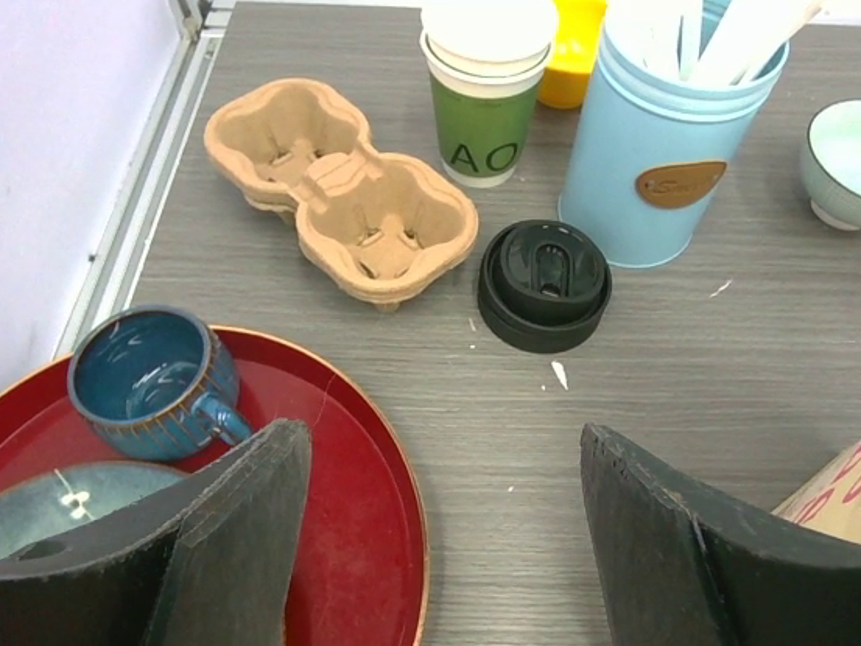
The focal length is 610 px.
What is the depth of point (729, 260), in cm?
45.9
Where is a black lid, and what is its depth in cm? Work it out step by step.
Location: (544, 284)
Opposite edges: (544, 221), (544, 352)
Apparent span = 352 - 221 = 131 px
Actual span ~ 8.8 cm
Depth = focal length * actual span / apparent span = 610 * 8.8 / 131 = 41.0 cm
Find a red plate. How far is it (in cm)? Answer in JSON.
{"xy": [357, 598], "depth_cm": 33.5}
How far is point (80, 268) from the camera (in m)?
0.49
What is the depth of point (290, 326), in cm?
42.3
